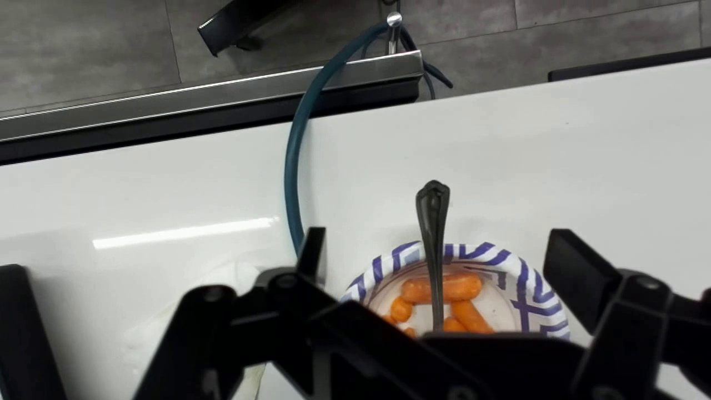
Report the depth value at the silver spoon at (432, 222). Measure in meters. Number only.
0.212

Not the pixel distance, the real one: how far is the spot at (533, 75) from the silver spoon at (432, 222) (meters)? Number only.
1.021

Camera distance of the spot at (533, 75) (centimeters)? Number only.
107.5

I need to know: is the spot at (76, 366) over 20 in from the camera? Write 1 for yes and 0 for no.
0

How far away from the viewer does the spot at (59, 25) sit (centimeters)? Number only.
110.9

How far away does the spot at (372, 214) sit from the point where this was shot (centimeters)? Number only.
27.2

